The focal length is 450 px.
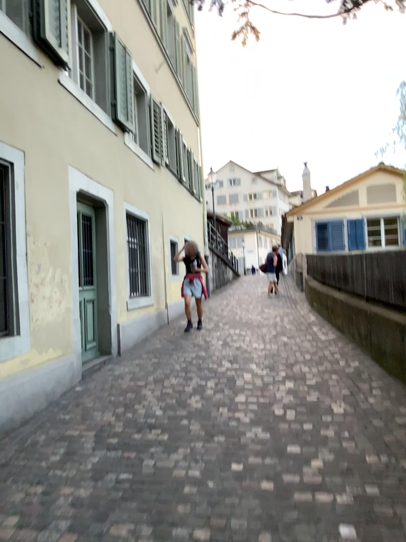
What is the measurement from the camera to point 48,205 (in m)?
4.31

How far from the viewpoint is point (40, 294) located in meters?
4.11

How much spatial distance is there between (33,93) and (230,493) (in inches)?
143

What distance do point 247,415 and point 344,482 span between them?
52.2 inches

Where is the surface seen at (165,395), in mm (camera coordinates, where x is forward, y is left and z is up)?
(4387, 362, -1275)

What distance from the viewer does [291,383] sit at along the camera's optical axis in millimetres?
4832

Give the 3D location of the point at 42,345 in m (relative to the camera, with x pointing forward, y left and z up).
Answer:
(4.09, 1.45, -0.73)

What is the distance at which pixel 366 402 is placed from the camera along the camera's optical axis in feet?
13.2

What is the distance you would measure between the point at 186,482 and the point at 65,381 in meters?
2.24

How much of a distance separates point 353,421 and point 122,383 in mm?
2436

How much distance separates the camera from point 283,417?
385cm

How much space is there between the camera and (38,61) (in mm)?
4129

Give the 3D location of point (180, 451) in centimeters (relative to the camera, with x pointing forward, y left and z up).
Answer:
(310, 15, -128)

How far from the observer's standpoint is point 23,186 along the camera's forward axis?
3.84 m

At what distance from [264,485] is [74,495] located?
110 cm

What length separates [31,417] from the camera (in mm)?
3791

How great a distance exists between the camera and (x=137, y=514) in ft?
7.93
